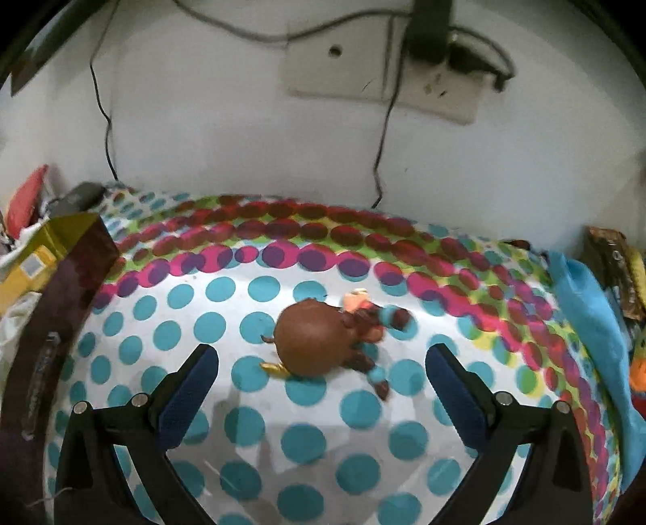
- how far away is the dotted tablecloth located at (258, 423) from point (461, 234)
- Approx. 25.6 centimetres
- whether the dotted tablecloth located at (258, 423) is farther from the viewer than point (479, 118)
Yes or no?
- No
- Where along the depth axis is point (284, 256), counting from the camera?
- Approx. 20.3 centimetres
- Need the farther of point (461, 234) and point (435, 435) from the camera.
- Point (461, 234)
